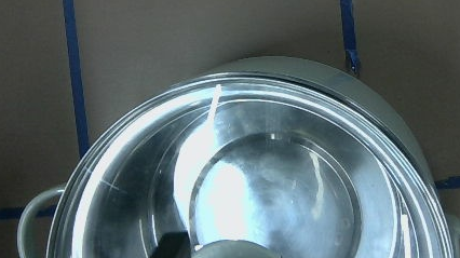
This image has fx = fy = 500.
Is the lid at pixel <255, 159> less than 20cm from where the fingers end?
No.
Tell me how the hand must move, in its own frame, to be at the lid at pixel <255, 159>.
Left: 4.9cm / down: 4.5cm / forward: 22.7cm.
